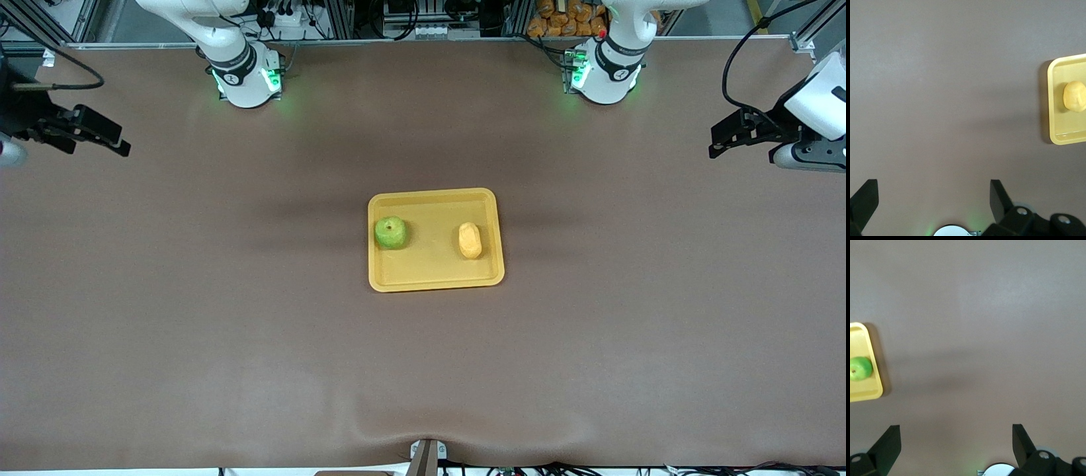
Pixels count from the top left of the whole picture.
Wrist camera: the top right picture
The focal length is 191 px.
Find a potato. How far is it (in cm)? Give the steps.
Position in the image: (1075, 96)
Edge pixels: (1075, 81), (1075, 111)
Span in the image = 111 - 81 = 30 px
Physical span ~ 8.5 cm
Distance from the camera = focal length * physical span / span in the image = 191 * 8.5 / 30 = 54.1 cm
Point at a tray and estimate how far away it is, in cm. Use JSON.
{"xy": [1048, 108], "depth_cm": 56.8}
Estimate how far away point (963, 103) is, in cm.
58.7
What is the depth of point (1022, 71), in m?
0.563
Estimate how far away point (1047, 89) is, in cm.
57.1
